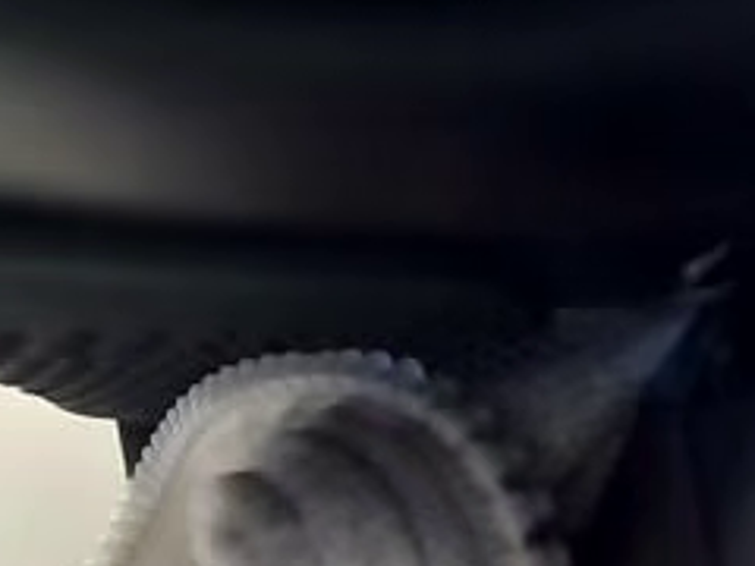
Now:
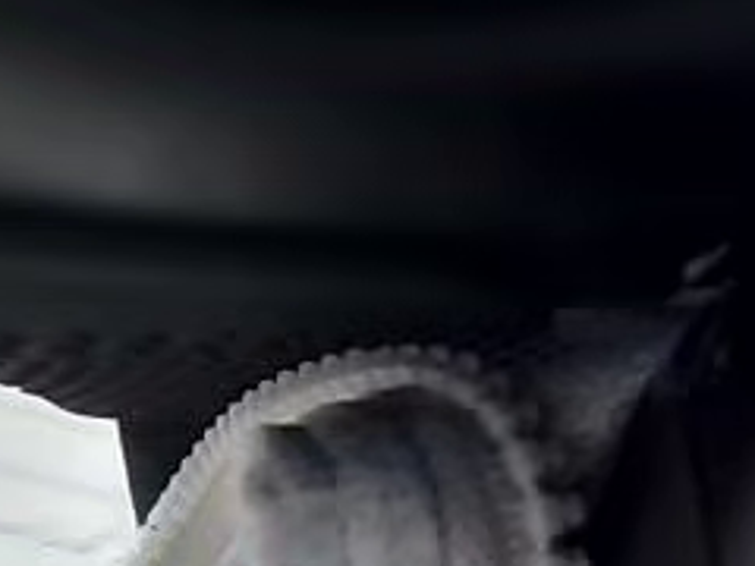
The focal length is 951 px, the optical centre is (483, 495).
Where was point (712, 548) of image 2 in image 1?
on the gripper
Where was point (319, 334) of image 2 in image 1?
on the gripper
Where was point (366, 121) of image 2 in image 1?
on the gripper
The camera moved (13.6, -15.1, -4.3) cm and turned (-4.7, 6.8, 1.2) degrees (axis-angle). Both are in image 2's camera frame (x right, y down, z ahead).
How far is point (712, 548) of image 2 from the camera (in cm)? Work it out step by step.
In image 1: it moves with the camera, so can't triangulate
Depth: about 6.2 cm
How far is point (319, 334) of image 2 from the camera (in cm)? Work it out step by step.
In image 1: it moves with the camera, so can't triangulate
Depth: about 6.8 cm
